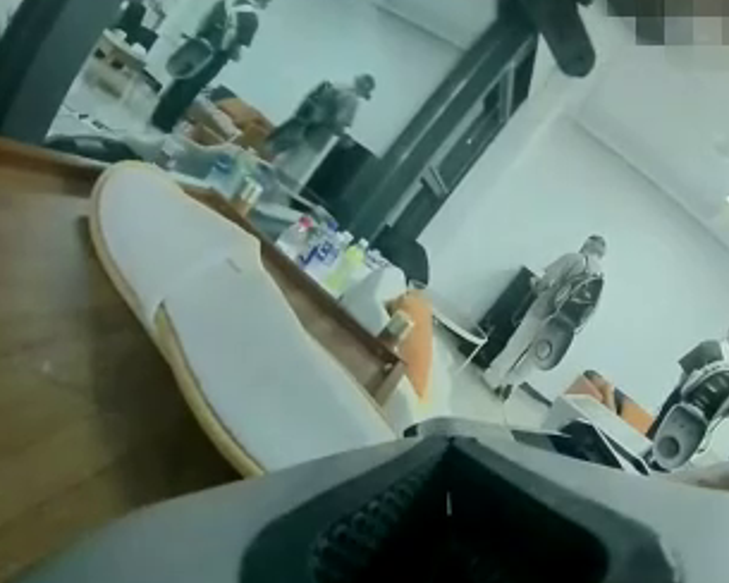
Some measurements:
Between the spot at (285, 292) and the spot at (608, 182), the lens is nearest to the spot at (285, 292).
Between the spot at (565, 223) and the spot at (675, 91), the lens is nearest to the spot at (675, 91).
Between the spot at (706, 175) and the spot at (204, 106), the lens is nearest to the spot at (706, 175).
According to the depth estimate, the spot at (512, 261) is 3.2 metres from the camera.
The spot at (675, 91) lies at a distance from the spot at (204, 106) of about 4.9 metres.
